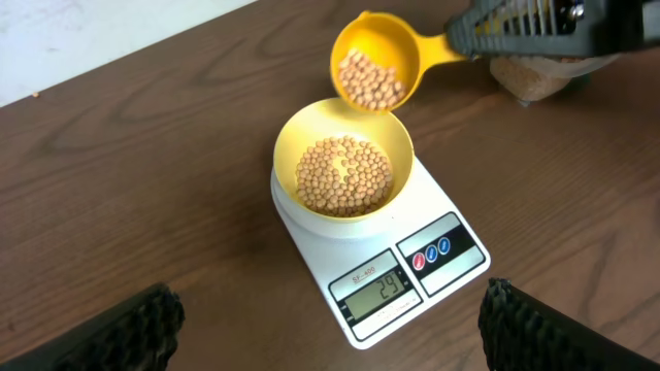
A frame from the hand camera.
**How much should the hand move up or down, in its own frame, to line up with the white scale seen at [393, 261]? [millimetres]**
125 down

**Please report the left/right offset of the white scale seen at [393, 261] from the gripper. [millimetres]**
57 to the right

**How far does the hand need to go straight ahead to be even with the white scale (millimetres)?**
174

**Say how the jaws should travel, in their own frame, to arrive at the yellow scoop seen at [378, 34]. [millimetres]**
32 to the right, 65 up and 177 forward

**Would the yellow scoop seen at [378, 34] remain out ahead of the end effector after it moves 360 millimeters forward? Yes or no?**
No

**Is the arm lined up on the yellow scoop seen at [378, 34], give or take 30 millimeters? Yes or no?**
No

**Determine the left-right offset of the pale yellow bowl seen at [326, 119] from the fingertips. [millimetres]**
5 to the left

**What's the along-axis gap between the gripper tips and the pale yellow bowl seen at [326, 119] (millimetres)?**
245

